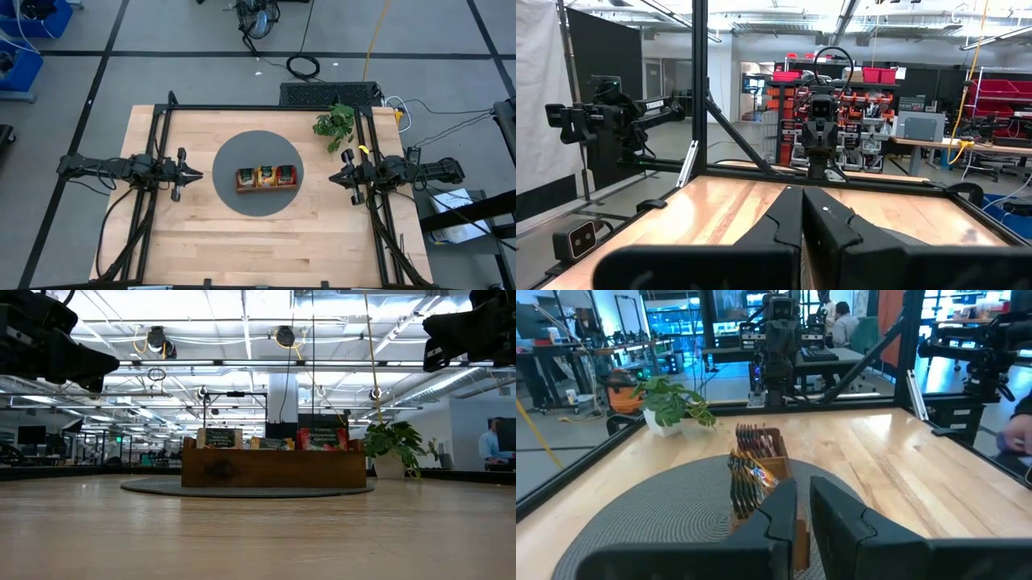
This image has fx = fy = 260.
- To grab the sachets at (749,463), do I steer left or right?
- I'd say left.
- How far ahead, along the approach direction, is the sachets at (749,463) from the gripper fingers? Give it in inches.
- Something like 8.0 in.
